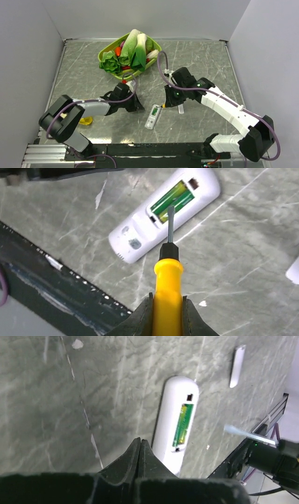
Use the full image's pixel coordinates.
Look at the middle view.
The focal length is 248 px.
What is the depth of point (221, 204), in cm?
25.1
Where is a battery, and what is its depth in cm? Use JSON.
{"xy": [176, 195], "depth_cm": 24.3}
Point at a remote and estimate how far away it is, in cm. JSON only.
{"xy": [132, 236], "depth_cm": 27.4}
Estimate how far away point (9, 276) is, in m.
0.40
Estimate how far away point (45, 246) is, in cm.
35.2
